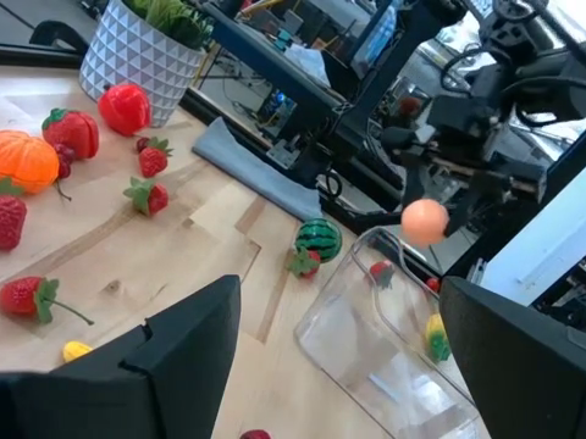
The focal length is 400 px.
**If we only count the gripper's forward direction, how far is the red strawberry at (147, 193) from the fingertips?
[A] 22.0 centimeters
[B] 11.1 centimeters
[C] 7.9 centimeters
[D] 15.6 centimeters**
[A]

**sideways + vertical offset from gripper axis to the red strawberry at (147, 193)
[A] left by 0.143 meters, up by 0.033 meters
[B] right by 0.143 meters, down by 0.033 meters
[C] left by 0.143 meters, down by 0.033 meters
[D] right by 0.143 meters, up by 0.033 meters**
[C]

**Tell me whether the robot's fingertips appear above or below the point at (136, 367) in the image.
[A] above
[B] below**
[A]

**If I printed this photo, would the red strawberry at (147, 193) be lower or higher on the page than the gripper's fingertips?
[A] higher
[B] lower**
[A]

